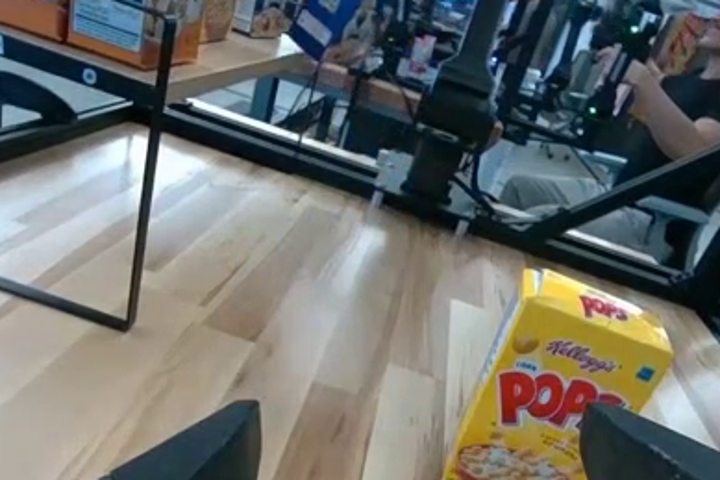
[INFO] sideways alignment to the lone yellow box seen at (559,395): Right by 8 centimetres.
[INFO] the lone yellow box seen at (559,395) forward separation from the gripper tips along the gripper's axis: 17 centimetres.
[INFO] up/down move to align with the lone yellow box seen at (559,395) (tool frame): Down by 8 centimetres.
